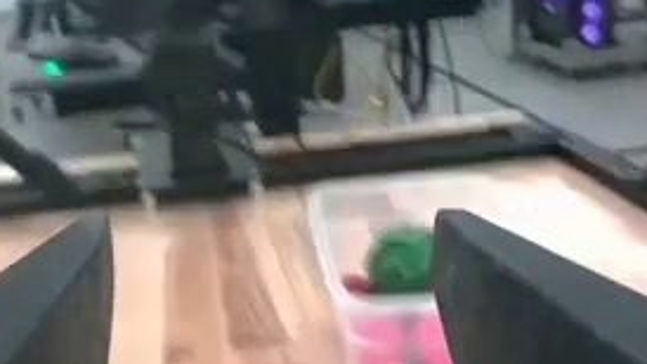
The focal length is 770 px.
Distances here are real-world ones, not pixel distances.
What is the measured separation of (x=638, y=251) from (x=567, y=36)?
14.656 feet

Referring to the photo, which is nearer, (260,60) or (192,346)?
(192,346)

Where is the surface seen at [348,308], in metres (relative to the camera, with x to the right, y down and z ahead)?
(0.010, 0.062, 0.395)

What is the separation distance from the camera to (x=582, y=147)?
805 millimetres

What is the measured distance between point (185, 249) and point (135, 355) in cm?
16.3

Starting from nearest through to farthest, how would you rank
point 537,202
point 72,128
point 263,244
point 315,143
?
1. point 263,244
2. point 537,202
3. point 315,143
4. point 72,128

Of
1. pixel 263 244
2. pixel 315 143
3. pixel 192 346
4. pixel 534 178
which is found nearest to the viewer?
pixel 192 346

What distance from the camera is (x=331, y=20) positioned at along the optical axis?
1.173 m

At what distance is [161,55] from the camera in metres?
0.723

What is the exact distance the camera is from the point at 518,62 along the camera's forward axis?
5166mm

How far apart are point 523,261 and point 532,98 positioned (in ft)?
14.473

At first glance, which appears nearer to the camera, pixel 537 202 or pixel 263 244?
pixel 263 244

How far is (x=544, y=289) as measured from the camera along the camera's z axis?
0.085m

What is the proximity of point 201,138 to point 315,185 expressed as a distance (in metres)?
0.125

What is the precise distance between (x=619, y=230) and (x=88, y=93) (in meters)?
0.727

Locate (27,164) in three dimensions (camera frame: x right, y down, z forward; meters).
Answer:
(-0.293, -0.016, 0.727)

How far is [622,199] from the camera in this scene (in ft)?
2.338

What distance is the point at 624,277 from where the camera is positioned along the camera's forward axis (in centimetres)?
58.1

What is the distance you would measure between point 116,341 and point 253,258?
0.148m

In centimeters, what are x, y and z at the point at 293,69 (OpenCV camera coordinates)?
(-4.7, -17.0, 115.8)

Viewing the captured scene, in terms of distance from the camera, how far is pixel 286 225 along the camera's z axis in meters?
0.693

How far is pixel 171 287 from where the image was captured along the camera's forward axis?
590 millimetres
